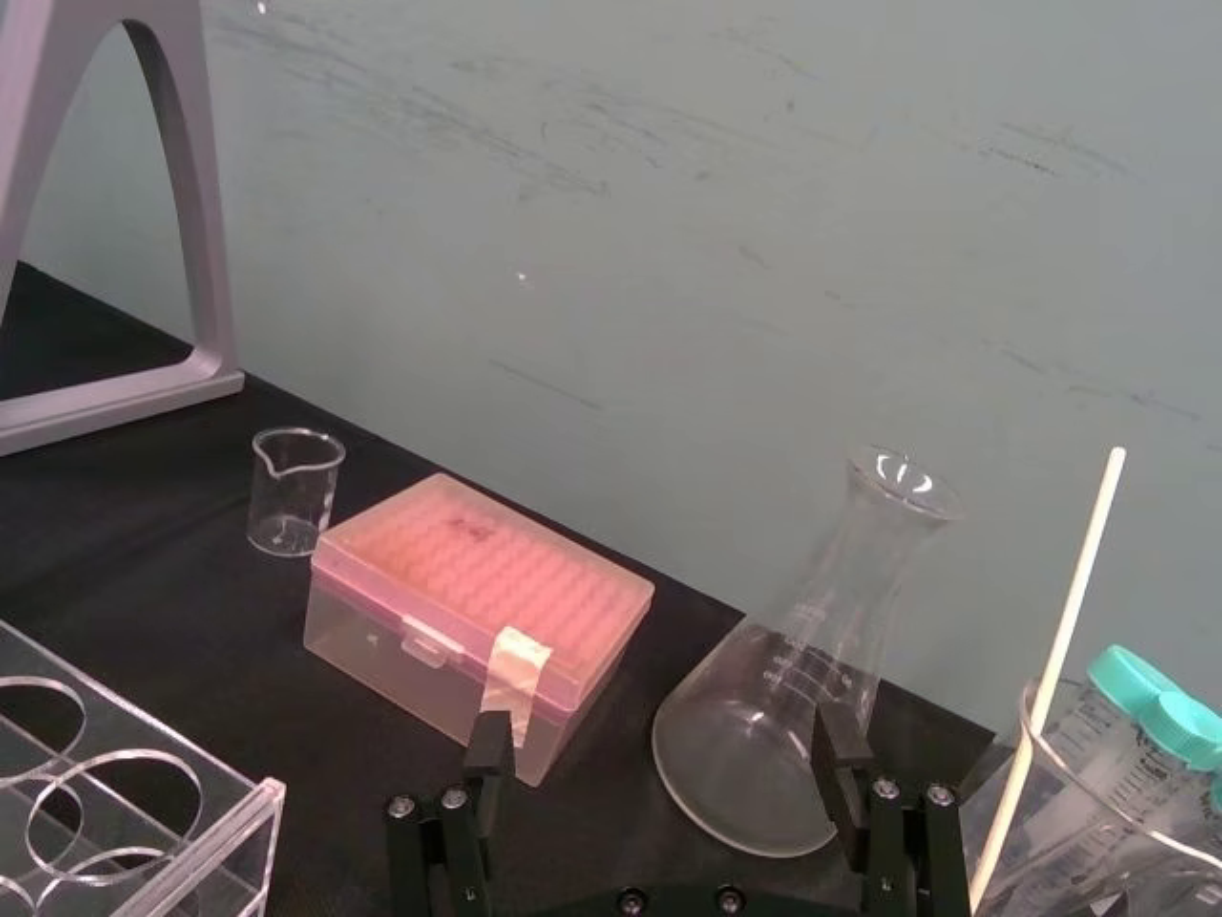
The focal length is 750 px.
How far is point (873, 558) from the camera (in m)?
0.258
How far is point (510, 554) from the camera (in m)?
0.318
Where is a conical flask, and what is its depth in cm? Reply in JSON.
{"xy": [736, 725], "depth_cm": 29.0}
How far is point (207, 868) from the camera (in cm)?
15.3
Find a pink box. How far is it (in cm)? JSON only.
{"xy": [440, 568], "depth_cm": 29.6}
